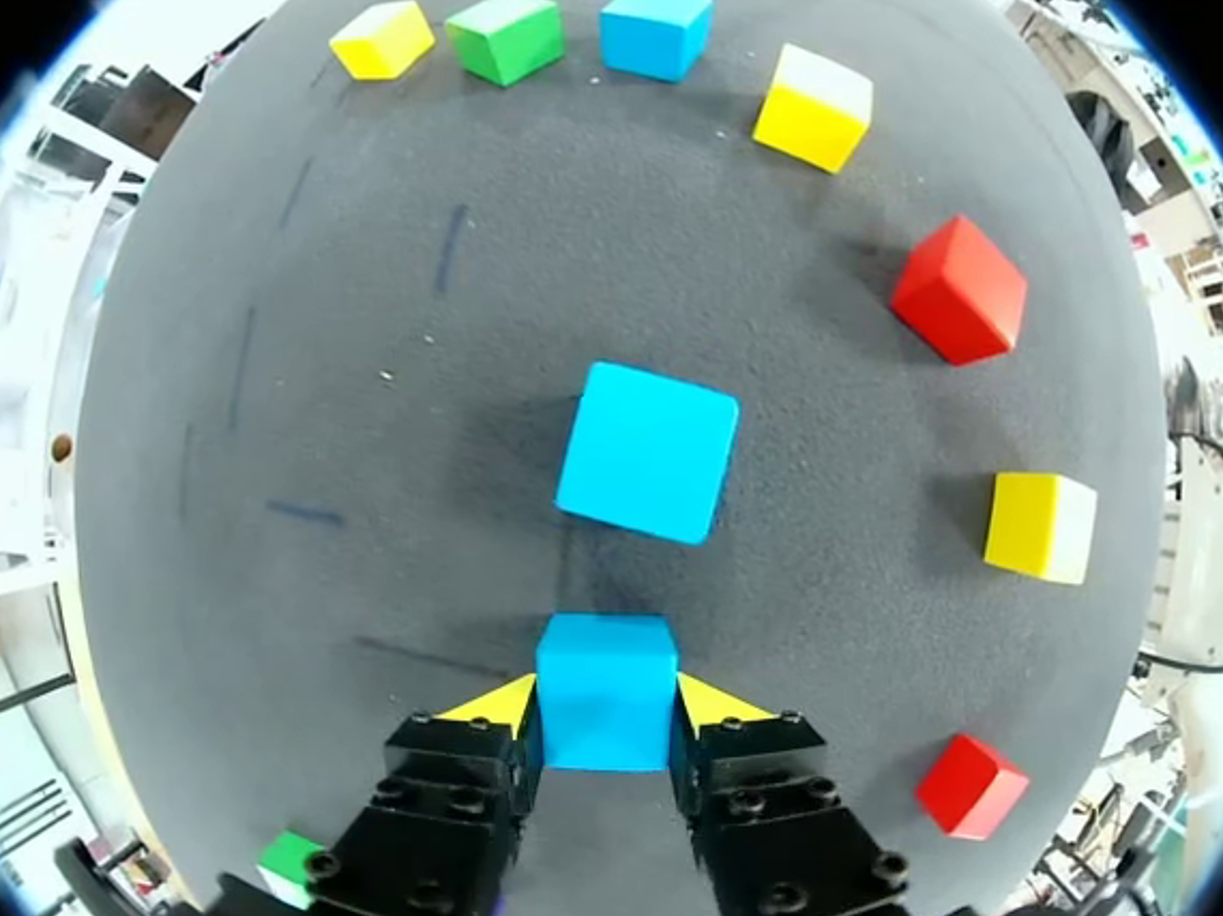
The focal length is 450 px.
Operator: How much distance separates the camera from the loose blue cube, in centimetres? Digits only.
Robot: 8.5
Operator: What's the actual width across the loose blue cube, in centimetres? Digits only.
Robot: 3.0
